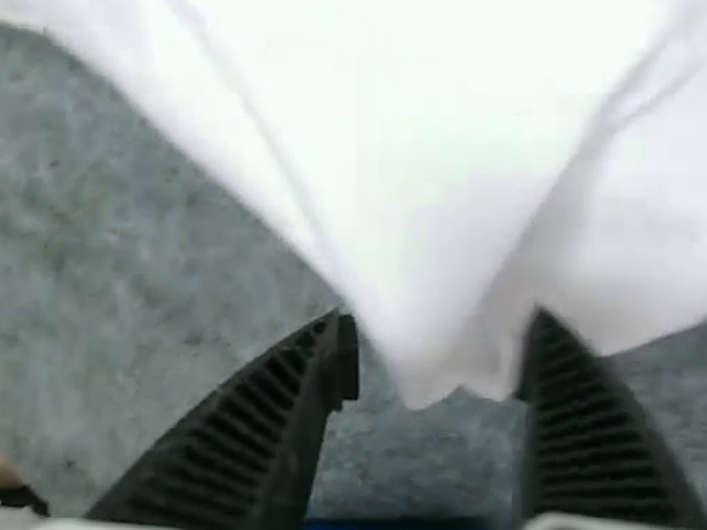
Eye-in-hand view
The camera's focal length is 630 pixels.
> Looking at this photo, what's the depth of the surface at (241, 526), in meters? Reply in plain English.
Along the camera's viewing axis, the surface at (241, 526) is 0.083 meters out.
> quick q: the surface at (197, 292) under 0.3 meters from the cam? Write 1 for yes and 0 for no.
1
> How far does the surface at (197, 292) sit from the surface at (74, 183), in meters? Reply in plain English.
The distance of the surface at (74, 183) from the surface at (197, 292) is about 0.040 meters.
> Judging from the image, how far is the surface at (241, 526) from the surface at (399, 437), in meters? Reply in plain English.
As the crow flies, the surface at (241, 526) to the surface at (399, 437) is 0.106 meters.
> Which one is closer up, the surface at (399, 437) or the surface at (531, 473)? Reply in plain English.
Between the surface at (399, 437) and the surface at (531, 473), the one closer to the camera is the surface at (531, 473).
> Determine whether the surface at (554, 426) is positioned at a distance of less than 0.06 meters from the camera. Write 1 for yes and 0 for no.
0
